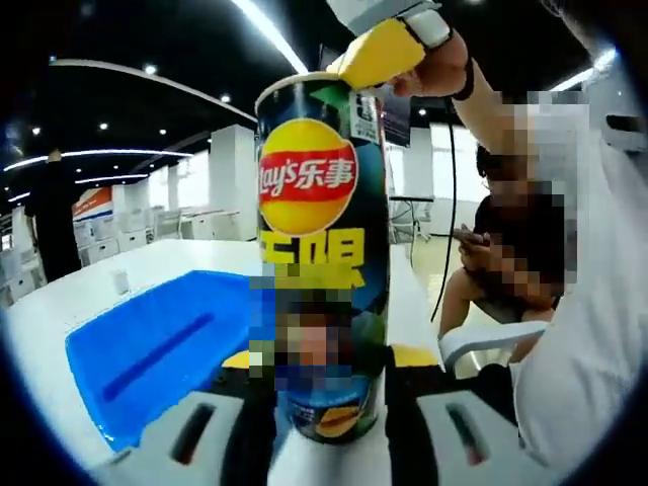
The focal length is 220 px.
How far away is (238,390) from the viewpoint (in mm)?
61

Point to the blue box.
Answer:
[151, 349]

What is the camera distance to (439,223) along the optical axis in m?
3.984

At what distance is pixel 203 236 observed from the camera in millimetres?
2652

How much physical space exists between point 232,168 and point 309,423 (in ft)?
14.343

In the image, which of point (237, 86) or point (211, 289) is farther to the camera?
point (237, 86)

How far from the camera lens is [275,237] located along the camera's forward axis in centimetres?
7.9

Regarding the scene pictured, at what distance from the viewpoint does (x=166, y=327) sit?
7.52 inches

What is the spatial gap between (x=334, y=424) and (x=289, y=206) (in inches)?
4.09

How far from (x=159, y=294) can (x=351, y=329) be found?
24.1 centimetres

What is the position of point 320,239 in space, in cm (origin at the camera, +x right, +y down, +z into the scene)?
(-0.4, -0.3, 7.5)

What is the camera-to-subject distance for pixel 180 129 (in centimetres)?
316.8

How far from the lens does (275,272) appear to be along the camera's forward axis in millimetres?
80

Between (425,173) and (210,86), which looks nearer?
(210,86)

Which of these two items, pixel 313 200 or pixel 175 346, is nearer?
pixel 313 200

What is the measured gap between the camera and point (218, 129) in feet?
12.330

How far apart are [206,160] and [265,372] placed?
5636 mm

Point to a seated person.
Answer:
(501, 263)

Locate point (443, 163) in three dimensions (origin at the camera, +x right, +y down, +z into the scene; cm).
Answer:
(234.5, -172.2, 373.8)

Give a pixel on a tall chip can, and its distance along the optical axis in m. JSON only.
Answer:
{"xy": [322, 253], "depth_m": 0.076}
